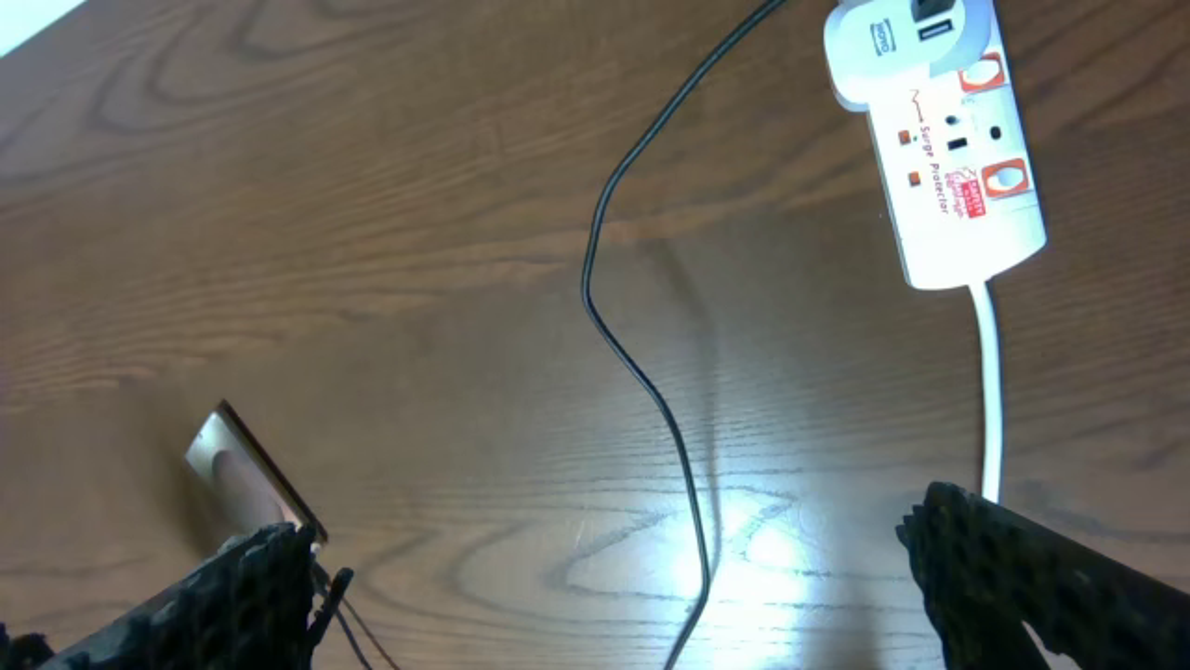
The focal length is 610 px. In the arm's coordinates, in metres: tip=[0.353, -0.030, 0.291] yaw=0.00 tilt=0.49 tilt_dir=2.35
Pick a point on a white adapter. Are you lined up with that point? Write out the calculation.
White adapter: pixel (915, 49)
Going straight down, the gripper lands at: (761, 349)
Gap right in the image ~ 0.071 m
Gap up in the image ~ 0.150 m
Image right, in the arm's axes = (cos(yaw), sin(yaw)) = (cos(0.00), sin(0.00)) = (1.000, 0.000)
Image up, in the arm's axes = (-sin(yaw), cos(yaw)) = (0.000, 1.000)
Move = gap right * image right + gap up * image up = 0.071 * (1.000, 0.000) + 0.150 * (0.000, 1.000) = (0.071, 0.150) m
Target = tip + move = (0.353, -0.030) + (0.071, 0.150) = (0.424, 0.120) m
Distance to move = sqrt(0.071**2 + 0.150**2) = 0.166 m
Lined up (within 0.02 m)? 0.166 >= 0.02, so no
